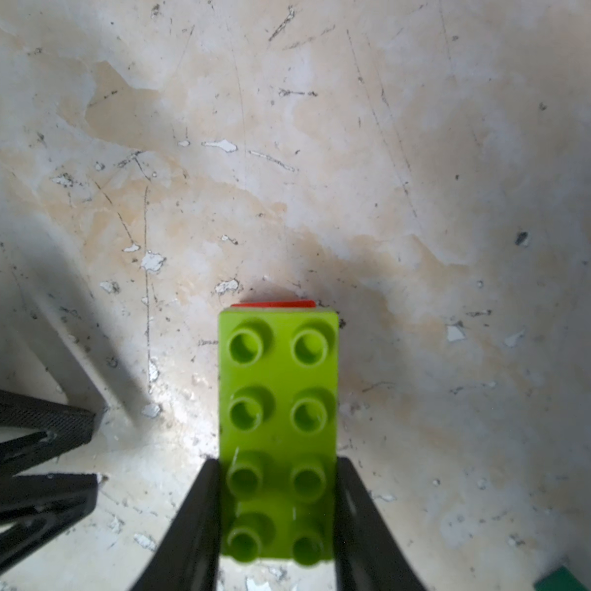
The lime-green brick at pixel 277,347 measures 3 cm across.
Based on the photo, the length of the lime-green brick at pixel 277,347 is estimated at 6 cm.
